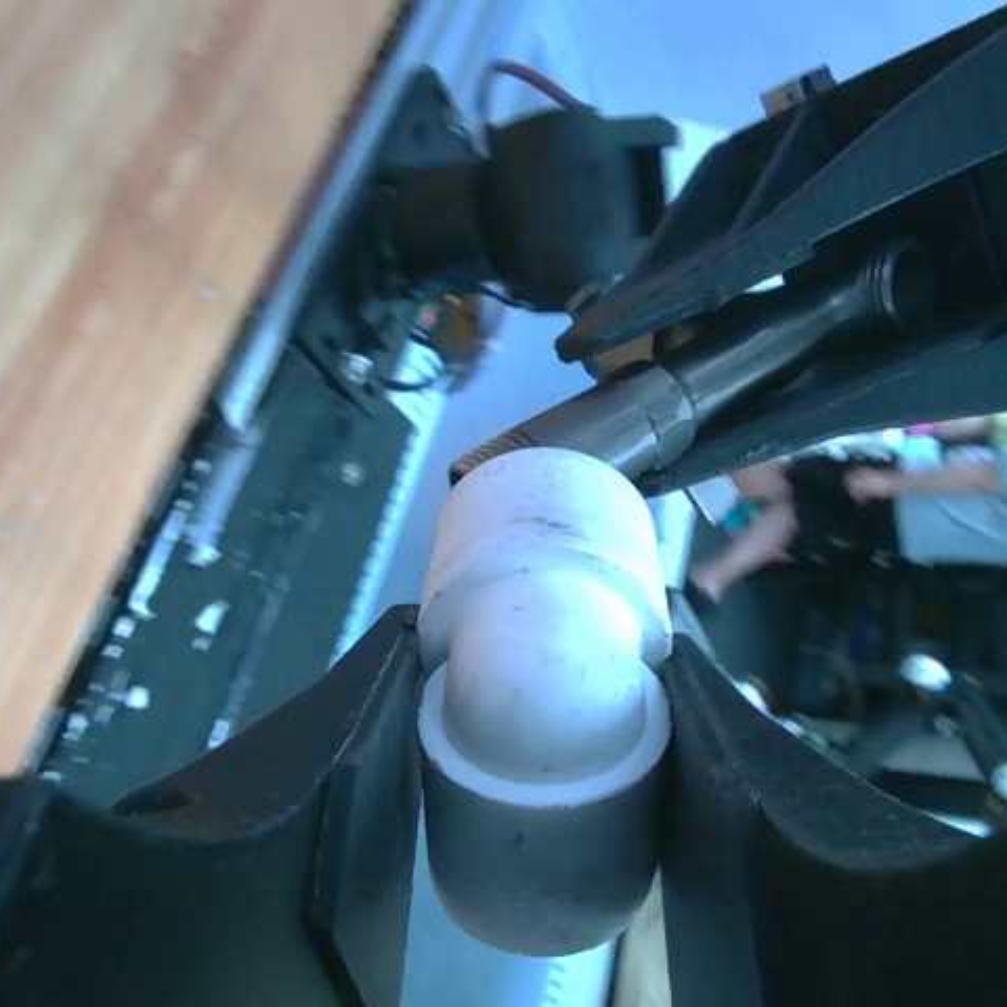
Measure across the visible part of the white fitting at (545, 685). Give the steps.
Real size ≈ 7.0 cm
Edges: (545, 450), (545, 955)
Apparent size = 955 - 450 = 505 px
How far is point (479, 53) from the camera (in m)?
0.55
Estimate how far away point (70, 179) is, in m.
0.31
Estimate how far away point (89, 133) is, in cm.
31.4
